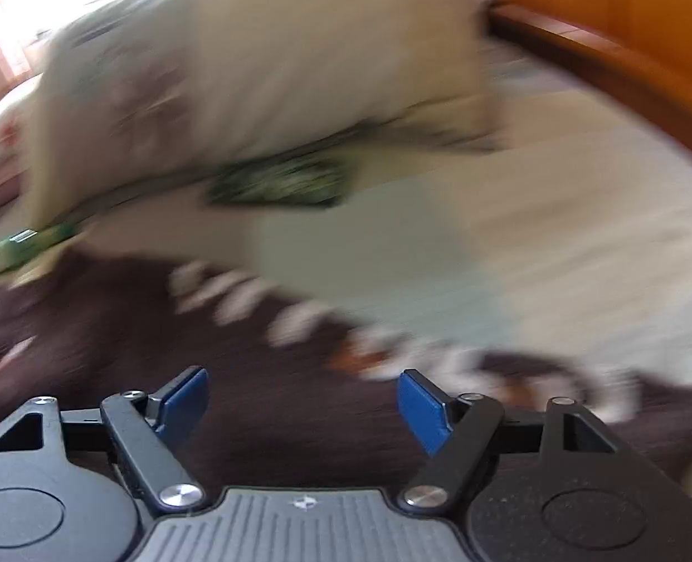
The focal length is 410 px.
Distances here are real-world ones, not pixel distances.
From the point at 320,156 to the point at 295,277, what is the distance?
0.18 metres

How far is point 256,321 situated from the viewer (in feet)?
0.88

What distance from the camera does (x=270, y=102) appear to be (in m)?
0.40

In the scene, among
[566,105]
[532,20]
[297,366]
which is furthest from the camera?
[532,20]

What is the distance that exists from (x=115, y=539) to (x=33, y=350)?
0.35m

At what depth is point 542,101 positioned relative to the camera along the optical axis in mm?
447

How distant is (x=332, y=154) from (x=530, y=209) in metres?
0.22

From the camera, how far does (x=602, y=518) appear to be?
48 mm

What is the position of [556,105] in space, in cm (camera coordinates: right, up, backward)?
(26.6, 21.5, -43.4)

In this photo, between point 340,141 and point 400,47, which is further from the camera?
point 340,141

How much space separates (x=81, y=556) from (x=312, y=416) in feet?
0.52

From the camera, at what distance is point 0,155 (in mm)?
586

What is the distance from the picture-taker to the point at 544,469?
2.49 inches

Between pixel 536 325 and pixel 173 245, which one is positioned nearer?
pixel 536 325

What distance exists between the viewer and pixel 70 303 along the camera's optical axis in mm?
319

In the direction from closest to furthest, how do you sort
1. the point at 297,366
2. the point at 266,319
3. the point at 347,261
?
the point at 297,366, the point at 266,319, the point at 347,261

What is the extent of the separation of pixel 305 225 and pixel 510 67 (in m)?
0.45

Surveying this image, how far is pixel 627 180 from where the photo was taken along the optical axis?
31.1cm

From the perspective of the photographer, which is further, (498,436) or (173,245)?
(173,245)

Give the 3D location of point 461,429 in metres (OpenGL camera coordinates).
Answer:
(0.024, -0.030, -0.078)

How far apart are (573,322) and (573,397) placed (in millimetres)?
54

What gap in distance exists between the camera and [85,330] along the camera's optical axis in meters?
0.29

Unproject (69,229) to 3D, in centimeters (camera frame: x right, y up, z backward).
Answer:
(-37.2, 7.1, -46.7)
